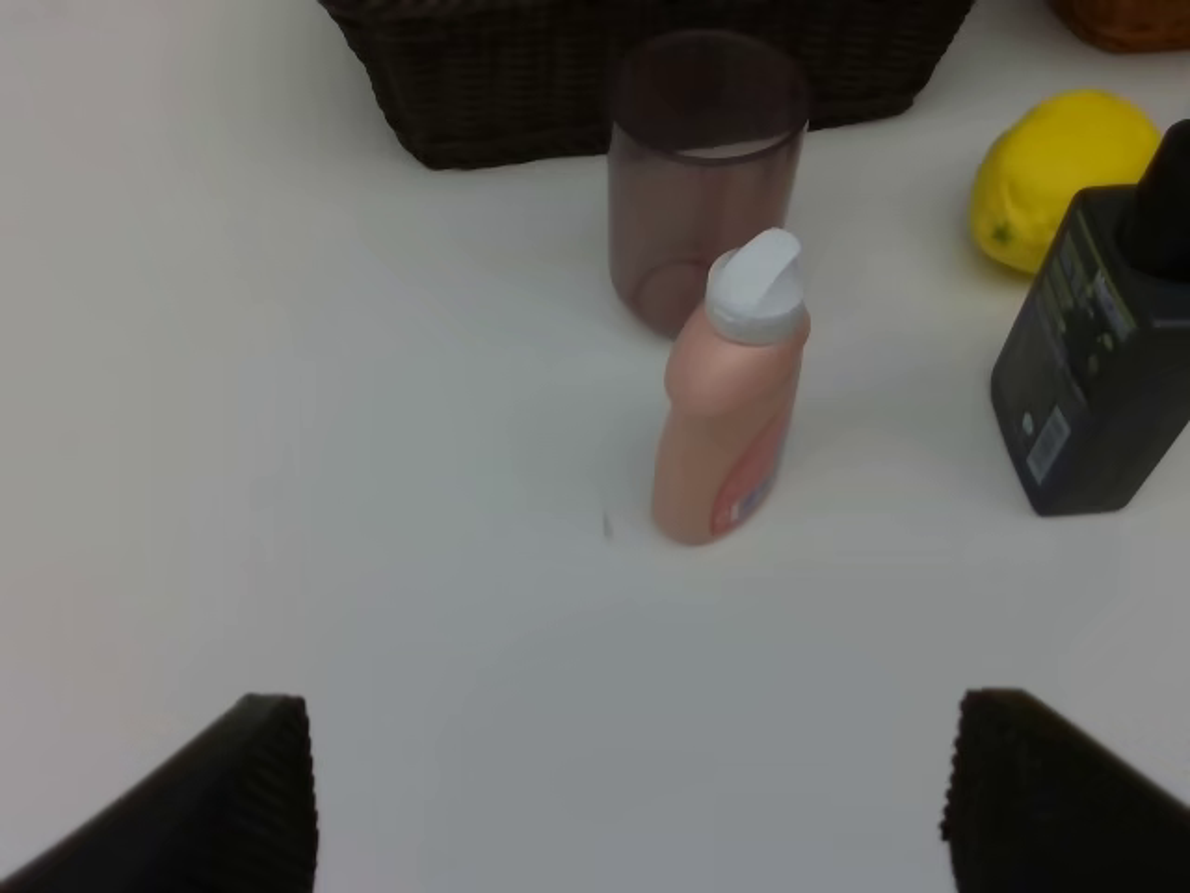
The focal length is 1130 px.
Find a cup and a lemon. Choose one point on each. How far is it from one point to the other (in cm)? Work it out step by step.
Cup: pixel (709, 103), depth ~ 34.5 cm
Lemon: pixel (1084, 138), depth ~ 38.6 cm
Offset across the image ~ 13.1 cm
Depth offset = 38.6 - 34.5 = 4.1 cm
Total distance = sqrt(offset across the image**2 + depth offset**2) = sqrt(13.1**2 + 4.1**2) = 13.7 cm
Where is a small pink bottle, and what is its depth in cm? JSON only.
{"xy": [733, 371], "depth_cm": 30.0}
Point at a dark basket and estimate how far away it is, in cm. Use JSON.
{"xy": [480, 82], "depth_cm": 41.2}
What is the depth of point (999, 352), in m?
0.405
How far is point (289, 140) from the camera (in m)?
0.456
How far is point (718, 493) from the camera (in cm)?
33.6
